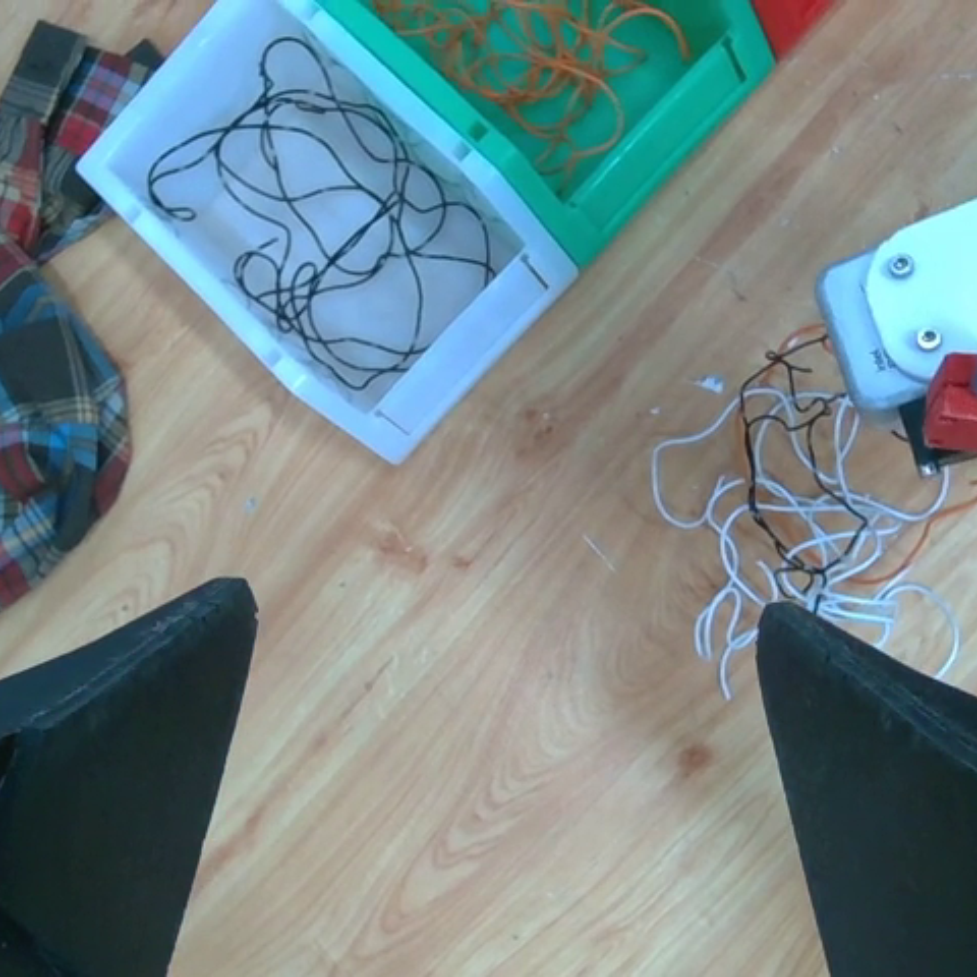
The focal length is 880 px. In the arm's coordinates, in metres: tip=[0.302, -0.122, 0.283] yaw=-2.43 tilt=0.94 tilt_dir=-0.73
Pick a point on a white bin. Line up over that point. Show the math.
White bin: pixel (206, 82)
Where the gripper would land: (610, 567)
Offset right in the image ≈ -0.169 m
Offset up in the image ≈ 0.205 m
Image right, in the arm's axes = (cos(yaw), sin(yaw)) = (cos(-2.43), sin(-2.43)) = (-0.757, -0.653)
Image up, in the arm's axes = (-sin(yaw), cos(yaw)) = (0.653, -0.757)
Move = offset right × image right + offset up × image up = -0.169 × (-0.757, -0.653) + 0.205 × (0.653, -0.757) = (0.262, -0.045) m
Target = tip + move = (0.302, -0.122) + (0.262, -0.045) = (0.564, -0.167) m
Length of the move = √(0.262² + (-0.045)²) = 0.266 m
Lined up to begin with (within 0.02 m)? 0.266 ≥ 0.02, so no
